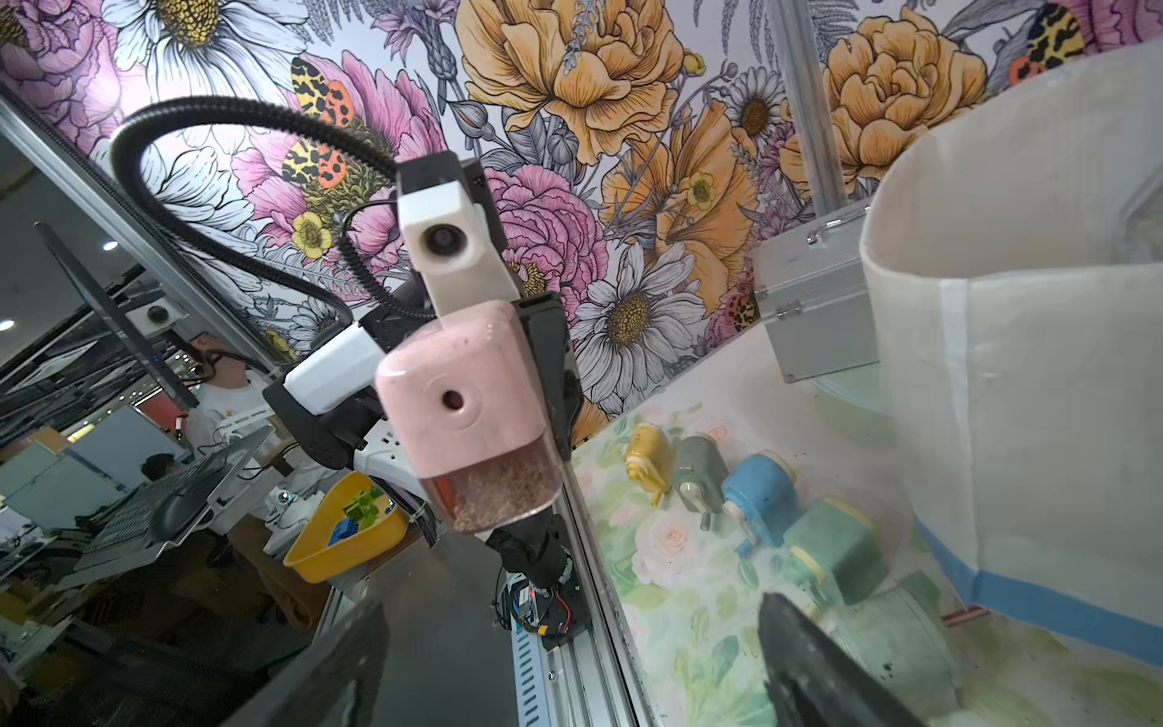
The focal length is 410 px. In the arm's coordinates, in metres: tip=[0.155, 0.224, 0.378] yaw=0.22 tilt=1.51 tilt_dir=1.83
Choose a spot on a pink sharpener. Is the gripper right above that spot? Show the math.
Pink sharpener: at (458, 385)
Spot straight below the gripper: below the image
Gap right in the image: about -0.029 m
Gap up in the image: about 0.069 m
Image right, in the arm's axes = (cos(yaw), sin(yaw)) = (cos(0.22), sin(0.22)) = (0.976, 0.218)
Image up, in the arm's axes = (-sin(yaw), cos(yaw)) = (-0.218, 0.976)
Move = gap right * image right + gap up * image up = -0.029 * (0.976, 0.218) + 0.069 * (-0.218, 0.976) = (-0.043, 0.061) m
New position = tip + move = (0.155, 0.224) + (-0.043, 0.061) = (0.112, 0.285) m
Distance to move = sqrt((-0.043)^2 + 0.061^2) = 0.075 m
Lined up (within 0.02 m)? 0.075 >= 0.02, so no
